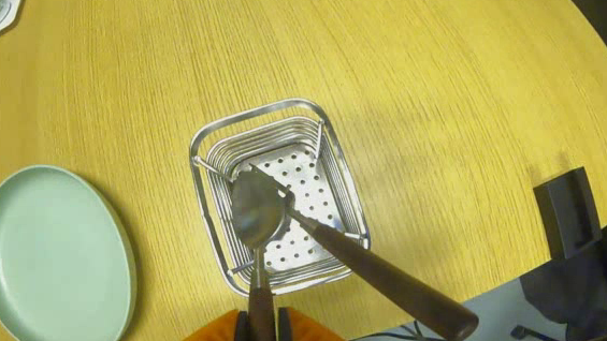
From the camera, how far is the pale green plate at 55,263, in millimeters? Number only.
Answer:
260
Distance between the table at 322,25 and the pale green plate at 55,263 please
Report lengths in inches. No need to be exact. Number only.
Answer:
15
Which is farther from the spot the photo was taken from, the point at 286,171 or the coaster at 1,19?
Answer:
coaster at 1,19
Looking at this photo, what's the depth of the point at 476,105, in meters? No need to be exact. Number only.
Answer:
0.28
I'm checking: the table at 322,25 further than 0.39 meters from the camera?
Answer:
No
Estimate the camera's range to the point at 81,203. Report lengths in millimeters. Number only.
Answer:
264
